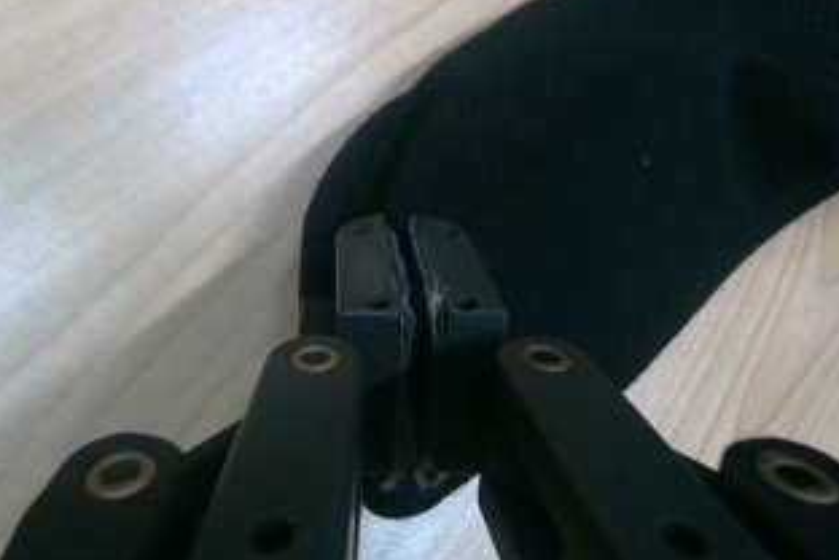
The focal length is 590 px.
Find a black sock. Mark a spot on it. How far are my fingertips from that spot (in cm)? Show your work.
Where the fingertips would meet: pixel (391, 287), depth ≈ 11.4 cm
Black sock: pixel (668, 106), depth ≈ 16.2 cm
Ahead = object depth - fingertip depth = 16.2 - 11.4 = 4.8 cm
Right of the fingertips ≈ 8.1 cm
Down from the fingertips ≈ -4.7 cm
Straight-line distance = √(ahead² + right² + down²) = √(4.8² + 8.1² + (-4.7)²) = 10.5 cm
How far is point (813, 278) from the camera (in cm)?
16.2
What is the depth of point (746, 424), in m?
0.14
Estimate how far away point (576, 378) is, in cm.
6.9
